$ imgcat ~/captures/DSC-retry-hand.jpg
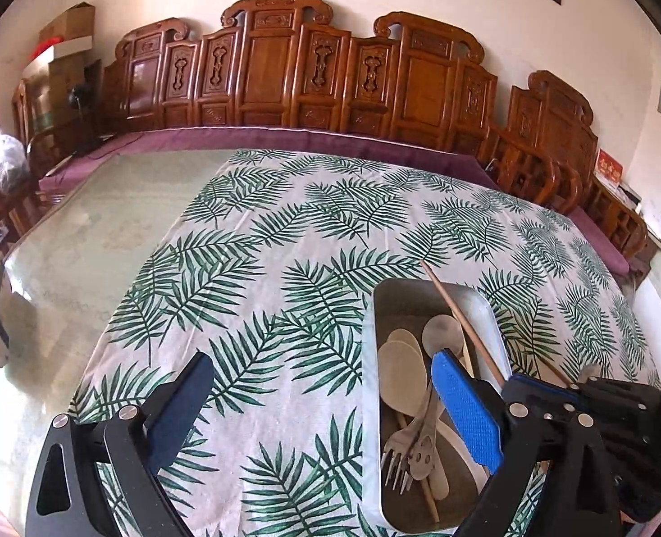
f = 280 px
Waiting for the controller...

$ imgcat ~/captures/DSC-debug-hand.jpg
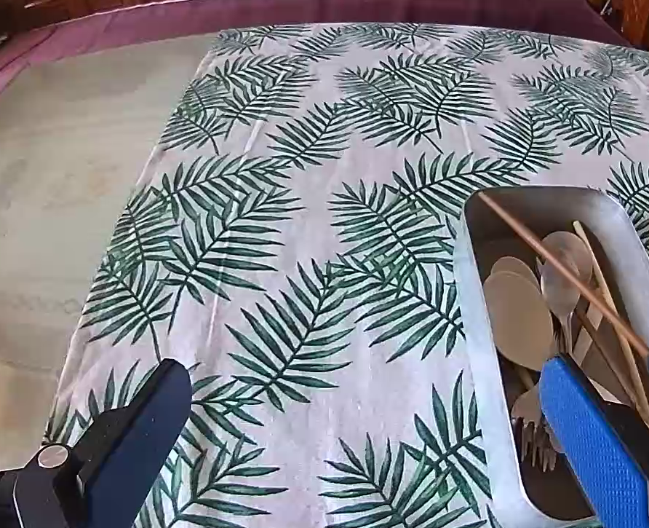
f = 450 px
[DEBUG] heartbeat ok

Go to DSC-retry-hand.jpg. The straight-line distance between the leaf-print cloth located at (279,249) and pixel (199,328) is one hundred forty millimetres.
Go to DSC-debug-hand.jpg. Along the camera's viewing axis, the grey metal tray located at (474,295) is two hundred thirty-six millimetres out.
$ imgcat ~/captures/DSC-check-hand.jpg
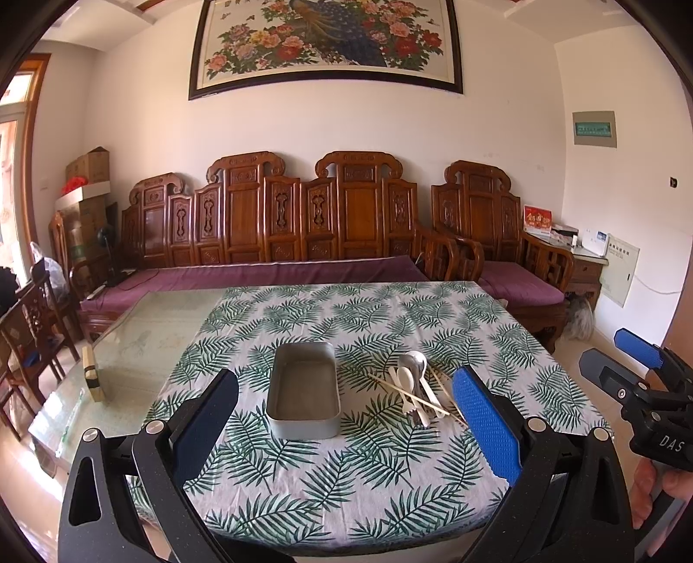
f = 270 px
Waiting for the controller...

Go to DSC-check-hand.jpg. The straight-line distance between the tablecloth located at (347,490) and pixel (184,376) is four hundred twenty-nine millimetres.
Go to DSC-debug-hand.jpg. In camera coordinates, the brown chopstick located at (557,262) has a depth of two hundred fifty-four millimetres.
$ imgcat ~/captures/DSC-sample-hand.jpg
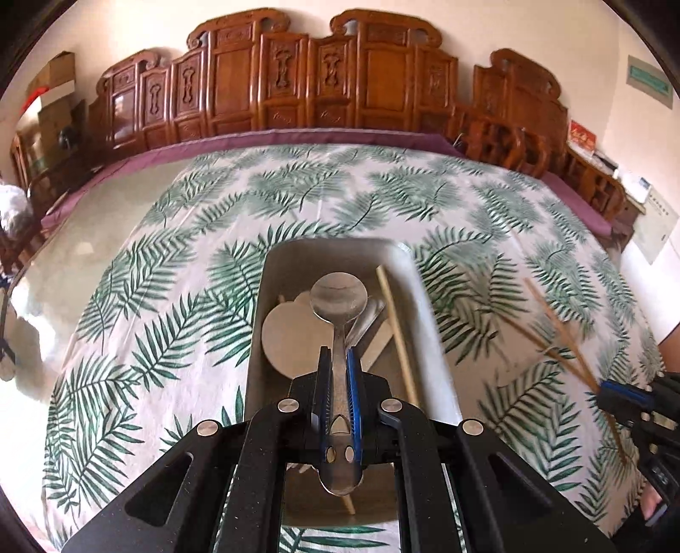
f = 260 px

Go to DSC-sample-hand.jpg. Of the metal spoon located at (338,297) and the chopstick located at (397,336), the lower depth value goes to the metal spoon.
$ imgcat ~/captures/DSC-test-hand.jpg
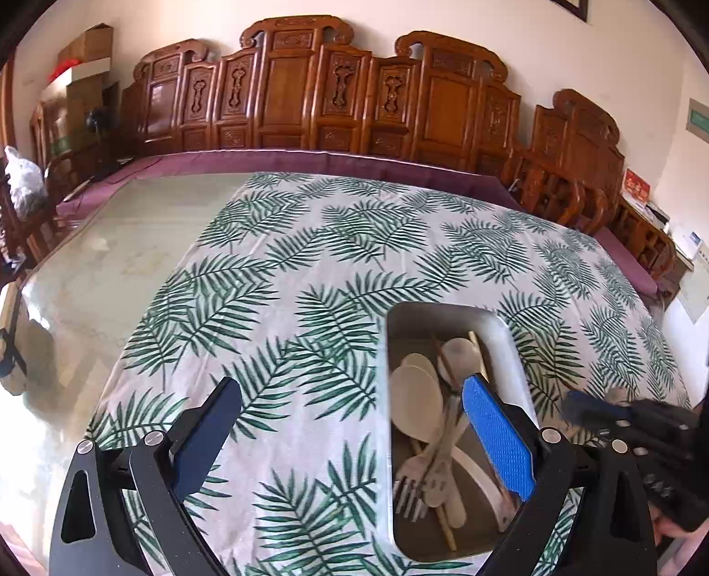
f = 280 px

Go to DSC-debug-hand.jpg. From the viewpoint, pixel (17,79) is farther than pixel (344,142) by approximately one hundred ninety-seven millimetres.
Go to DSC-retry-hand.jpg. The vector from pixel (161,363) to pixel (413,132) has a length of one thousand two hundred thirty-five millimetres.
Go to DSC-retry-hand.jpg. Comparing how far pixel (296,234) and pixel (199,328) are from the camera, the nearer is pixel (199,328).
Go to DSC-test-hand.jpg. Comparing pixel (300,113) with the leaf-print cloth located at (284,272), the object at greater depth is pixel (300,113).
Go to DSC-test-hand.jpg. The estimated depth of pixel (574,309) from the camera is three hundred fifty-five millimetres.
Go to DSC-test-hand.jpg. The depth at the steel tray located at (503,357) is two hundred thirty-three millimetres.
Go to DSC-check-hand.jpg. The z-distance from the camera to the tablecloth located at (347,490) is two hundred ninety-four millimetres.
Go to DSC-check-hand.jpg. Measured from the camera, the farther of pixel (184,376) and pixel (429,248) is pixel (429,248).
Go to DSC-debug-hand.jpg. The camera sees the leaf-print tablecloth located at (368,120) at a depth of four hundred twenty millimetres.
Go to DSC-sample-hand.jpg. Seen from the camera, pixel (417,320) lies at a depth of one hundred ninety-six millimetres.
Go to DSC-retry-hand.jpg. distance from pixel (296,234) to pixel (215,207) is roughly one hundred forty-four millimetres
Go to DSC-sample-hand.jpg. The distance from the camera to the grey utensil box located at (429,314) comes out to one hundred seventy-four millimetres.
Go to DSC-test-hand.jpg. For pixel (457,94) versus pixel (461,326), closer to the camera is pixel (461,326).
